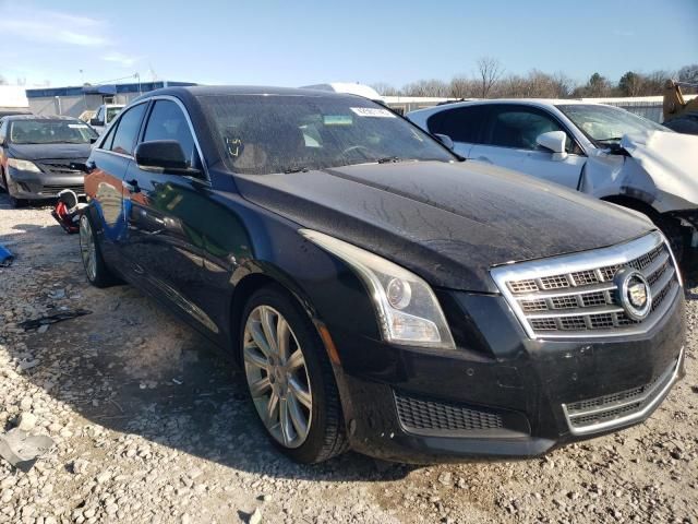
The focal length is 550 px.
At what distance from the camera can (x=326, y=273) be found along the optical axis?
2.13 meters

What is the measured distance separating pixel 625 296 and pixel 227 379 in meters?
2.23

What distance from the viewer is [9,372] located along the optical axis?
342cm

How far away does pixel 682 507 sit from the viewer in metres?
2.21

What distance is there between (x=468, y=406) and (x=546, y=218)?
932 mm

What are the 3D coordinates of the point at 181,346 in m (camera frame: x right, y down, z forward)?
(-1.13, 0.57, 3.75)

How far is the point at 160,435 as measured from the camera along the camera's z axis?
2752 millimetres

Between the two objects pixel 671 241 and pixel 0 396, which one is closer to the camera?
pixel 0 396

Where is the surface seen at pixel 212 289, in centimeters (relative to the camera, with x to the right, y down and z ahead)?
(-71, 14, 287)

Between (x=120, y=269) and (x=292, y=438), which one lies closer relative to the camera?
(x=292, y=438)

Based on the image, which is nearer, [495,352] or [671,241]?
[495,352]

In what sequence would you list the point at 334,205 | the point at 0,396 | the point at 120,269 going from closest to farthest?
the point at 334,205
the point at 0,396
the point at 120,269

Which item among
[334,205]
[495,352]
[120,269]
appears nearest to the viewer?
[495,352]

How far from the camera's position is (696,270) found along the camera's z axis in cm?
530

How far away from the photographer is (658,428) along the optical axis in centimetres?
277

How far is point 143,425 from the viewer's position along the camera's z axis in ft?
9.32

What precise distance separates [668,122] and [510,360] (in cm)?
910

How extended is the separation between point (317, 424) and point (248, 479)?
1.54ft

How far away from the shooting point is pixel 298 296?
2238 millimetres

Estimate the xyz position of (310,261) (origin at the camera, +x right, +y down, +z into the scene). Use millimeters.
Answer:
(-154, -2, 2197)

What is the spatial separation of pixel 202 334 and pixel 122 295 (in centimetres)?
203

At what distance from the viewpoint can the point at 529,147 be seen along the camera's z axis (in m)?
5.61

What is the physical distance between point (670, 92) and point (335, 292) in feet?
43.1
